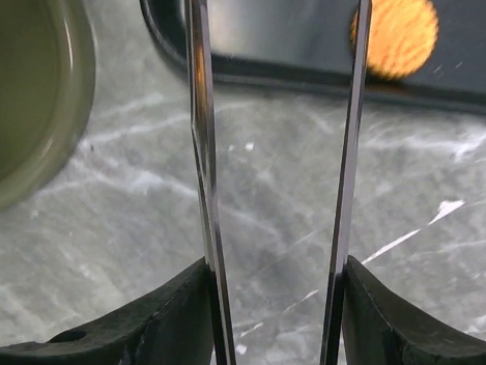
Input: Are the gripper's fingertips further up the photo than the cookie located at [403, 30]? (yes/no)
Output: No.
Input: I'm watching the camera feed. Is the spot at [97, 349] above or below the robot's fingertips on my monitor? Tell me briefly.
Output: In the photo, the spot at [97, 349] is below the robot's fingertips.
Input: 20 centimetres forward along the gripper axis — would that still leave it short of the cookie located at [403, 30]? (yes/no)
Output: no
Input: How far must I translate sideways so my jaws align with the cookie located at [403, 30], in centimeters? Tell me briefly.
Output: Something like 6.4 centimetres right.
